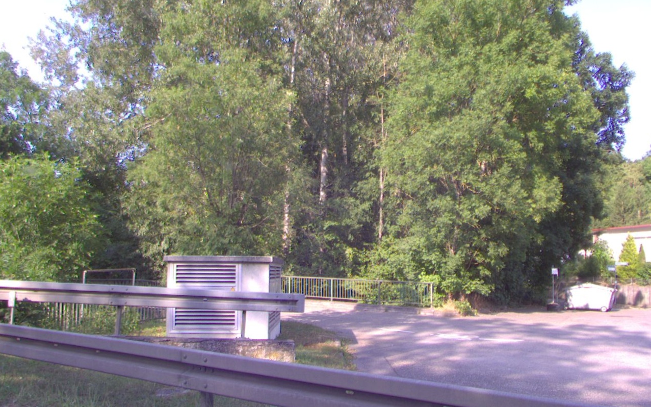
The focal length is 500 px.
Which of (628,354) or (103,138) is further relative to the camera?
(103,138)

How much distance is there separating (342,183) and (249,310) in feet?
77.3

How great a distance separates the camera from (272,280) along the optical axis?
410 inches

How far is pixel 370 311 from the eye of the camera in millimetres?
20292

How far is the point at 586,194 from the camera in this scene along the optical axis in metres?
23.1

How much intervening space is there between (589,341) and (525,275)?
13.5 meters

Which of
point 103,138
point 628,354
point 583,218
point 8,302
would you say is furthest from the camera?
point 103,138

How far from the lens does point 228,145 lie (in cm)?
1266

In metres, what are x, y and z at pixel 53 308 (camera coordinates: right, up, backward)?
(-4.54, -1.69, -8.41)

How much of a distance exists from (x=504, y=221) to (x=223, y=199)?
11.2 metres

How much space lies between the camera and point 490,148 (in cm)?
1883

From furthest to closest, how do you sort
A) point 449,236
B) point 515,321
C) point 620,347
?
1. point 449,236
2. point 515,321
3. point 620,347

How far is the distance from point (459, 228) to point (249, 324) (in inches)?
542

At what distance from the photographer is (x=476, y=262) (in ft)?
77.6

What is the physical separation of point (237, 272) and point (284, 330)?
293 cm

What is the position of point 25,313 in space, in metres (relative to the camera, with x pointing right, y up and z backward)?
(-4.95, -1.75, -8.29)

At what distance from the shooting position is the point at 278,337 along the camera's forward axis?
11.5m

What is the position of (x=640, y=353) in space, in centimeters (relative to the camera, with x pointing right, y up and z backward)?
(742, -339, -1133)

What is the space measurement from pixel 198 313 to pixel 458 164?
12.6 m

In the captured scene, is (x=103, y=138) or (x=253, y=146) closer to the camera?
(x=253, y=146)

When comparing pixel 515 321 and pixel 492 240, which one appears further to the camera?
pixel 492 240

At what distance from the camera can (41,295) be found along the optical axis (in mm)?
7948

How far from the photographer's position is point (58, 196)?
15314 mm
